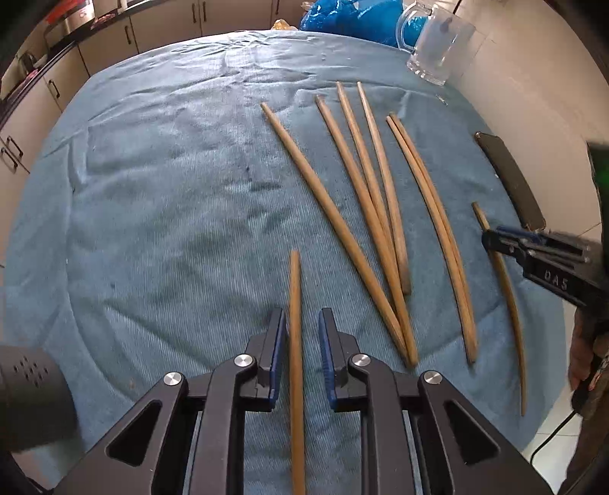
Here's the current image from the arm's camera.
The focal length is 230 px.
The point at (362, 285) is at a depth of 14.2 centimeters.
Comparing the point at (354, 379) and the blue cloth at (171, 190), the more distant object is the blue cloth at (171, 190).
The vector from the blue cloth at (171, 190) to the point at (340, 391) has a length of 16.0 centimeters.
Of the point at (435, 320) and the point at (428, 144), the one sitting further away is the point at (428, 144).
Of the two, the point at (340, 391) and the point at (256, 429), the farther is the point at (256, 429).
